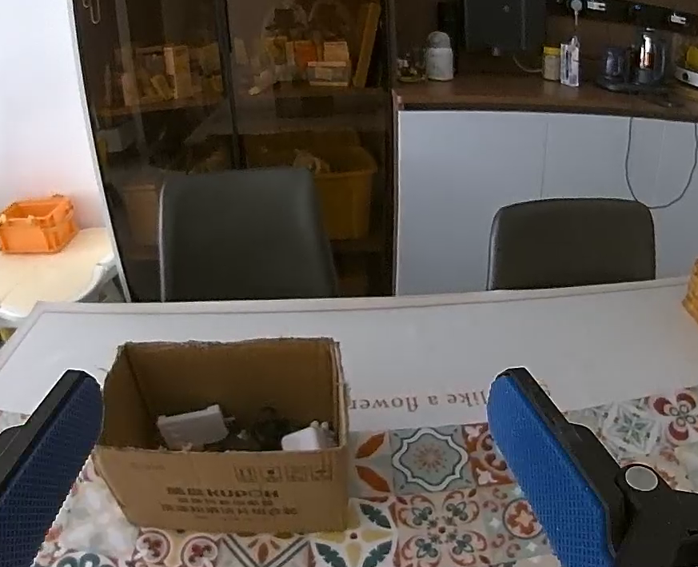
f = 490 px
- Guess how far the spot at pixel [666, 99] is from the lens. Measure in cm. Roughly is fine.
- Approximately 119cm
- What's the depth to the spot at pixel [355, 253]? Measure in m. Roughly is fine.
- Approximately 1.53m
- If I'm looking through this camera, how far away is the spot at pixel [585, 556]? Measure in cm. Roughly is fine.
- Approximately 7cm
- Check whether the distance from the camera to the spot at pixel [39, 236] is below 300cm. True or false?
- True
